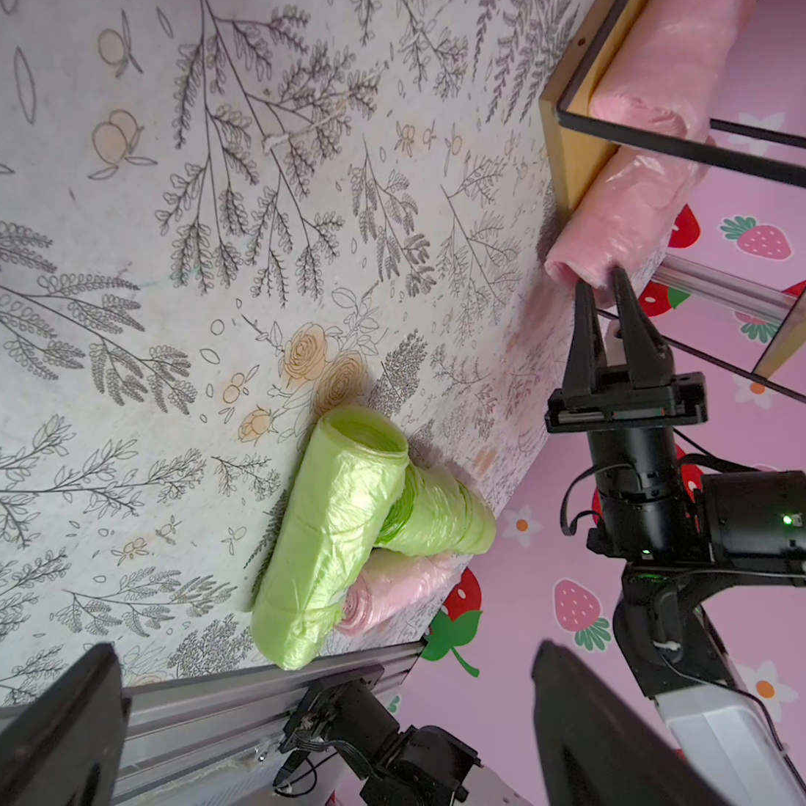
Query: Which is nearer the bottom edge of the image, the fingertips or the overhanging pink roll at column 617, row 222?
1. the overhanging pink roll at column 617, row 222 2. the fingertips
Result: 2.
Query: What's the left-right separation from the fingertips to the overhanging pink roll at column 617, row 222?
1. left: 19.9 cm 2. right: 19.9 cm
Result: 2.
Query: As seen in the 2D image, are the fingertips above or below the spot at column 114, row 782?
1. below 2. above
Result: 2.
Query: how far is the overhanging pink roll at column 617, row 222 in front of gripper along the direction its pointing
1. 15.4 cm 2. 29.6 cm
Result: 2.
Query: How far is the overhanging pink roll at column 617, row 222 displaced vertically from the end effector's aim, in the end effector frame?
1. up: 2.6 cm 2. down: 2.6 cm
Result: 1.
